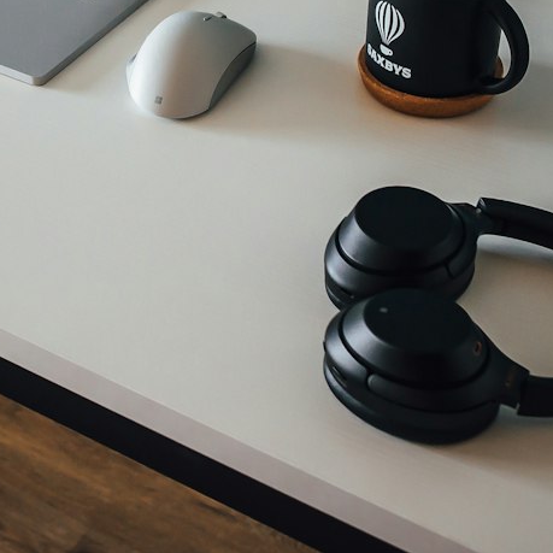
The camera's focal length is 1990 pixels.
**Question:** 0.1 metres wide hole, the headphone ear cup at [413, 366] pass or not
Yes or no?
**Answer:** yes

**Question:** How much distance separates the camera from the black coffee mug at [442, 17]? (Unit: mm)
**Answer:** 1312 millimetres

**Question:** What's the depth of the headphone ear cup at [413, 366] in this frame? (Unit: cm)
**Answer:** 113.4 centimetres

